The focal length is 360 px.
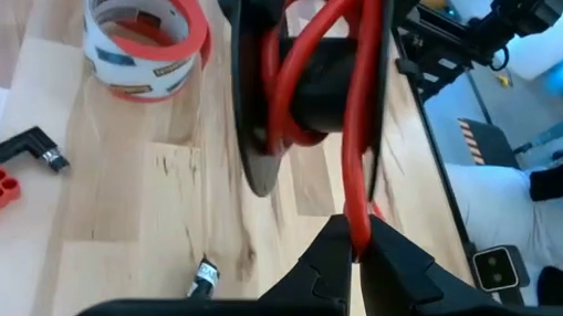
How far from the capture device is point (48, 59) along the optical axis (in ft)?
0.953

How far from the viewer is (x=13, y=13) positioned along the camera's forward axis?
11.65 inches

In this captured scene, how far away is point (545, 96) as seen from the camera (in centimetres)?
314.0

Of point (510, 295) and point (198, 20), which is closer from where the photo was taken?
point (198, 20)

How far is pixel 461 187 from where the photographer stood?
2.168ft

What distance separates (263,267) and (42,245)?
0.148 metres

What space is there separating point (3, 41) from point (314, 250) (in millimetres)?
310

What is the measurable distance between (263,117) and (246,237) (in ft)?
0.689

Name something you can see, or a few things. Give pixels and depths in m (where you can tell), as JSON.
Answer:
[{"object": "single red strand", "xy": [354, 207]}, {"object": "small black bar", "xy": [25, 145], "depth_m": 0.240}]

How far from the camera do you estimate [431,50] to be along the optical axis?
25.75 inches

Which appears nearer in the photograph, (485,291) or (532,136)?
(485,291)

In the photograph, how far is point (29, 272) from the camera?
220 millimetres

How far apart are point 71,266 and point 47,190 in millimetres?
53

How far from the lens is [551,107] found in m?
3.094

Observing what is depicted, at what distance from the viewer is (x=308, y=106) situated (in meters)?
0.096

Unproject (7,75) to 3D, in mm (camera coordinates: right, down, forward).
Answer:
(-192, -58, 271)

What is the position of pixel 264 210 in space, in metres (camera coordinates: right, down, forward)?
(-0.014, 0.046, 0.313)

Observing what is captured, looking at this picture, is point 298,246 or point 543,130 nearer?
point 298,246
